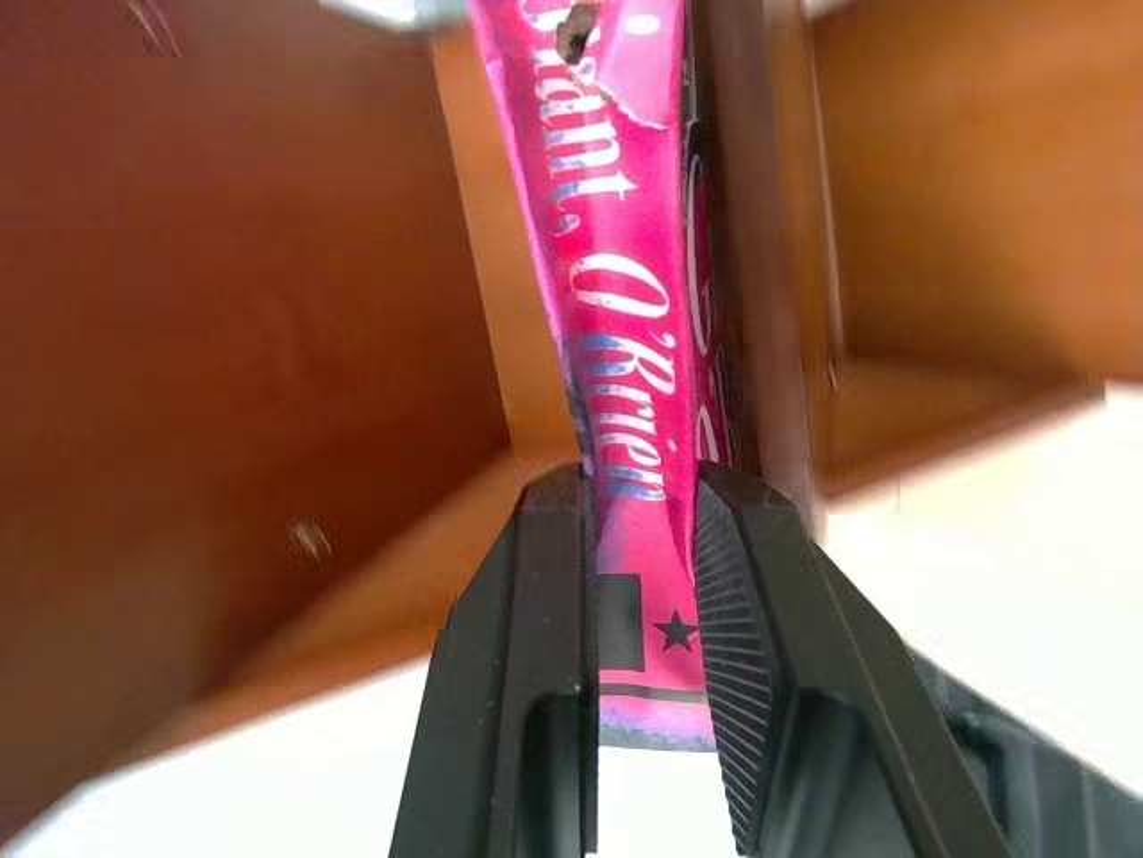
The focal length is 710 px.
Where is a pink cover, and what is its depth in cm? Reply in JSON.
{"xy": [604, 161], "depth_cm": 8.6}
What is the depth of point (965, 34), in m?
0.25
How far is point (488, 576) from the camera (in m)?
0.07
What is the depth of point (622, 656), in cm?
10.9
